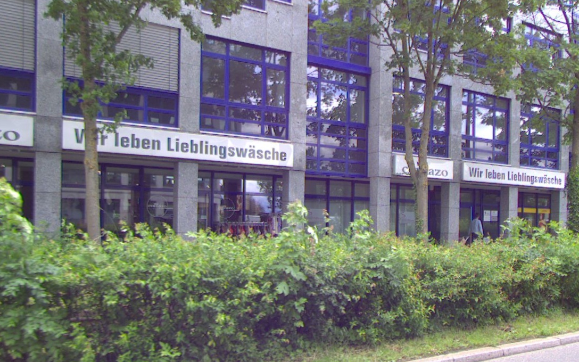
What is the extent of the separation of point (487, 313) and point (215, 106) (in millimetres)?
10921

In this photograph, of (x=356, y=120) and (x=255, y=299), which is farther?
(x=356, y=120)

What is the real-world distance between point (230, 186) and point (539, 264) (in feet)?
49.4

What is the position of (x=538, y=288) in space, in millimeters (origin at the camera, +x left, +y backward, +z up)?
(-3985, -8283, -1651)

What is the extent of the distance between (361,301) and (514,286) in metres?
3.13

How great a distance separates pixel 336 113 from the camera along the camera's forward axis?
2186cm

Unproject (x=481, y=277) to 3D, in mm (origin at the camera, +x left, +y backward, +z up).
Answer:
(-2573, -6926, -1236)

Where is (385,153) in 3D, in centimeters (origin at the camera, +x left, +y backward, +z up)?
(-354, -1945, 98)

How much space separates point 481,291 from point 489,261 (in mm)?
408

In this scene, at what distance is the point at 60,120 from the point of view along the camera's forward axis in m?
13.6

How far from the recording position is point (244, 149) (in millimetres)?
16295

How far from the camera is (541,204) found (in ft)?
94.2

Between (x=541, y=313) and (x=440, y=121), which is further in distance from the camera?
(x=440, y=121)

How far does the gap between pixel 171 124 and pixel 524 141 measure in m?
16.6

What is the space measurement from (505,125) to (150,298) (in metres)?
21.3

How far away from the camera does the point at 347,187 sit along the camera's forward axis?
21900 mm

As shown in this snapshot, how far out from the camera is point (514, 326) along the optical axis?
7188mm

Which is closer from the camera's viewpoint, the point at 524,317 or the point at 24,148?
the point at 524,317

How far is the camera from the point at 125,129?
47.1 ft

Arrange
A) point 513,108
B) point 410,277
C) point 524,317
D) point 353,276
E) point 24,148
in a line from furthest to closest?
1. point 513,108
2. point 24,148
3. point 524,317
4. point 410,277
5. point 353,276

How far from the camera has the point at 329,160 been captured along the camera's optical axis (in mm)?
19009

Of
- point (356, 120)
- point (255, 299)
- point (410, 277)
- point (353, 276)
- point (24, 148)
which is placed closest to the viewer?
point (255, 299)

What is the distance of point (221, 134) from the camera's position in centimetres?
1600
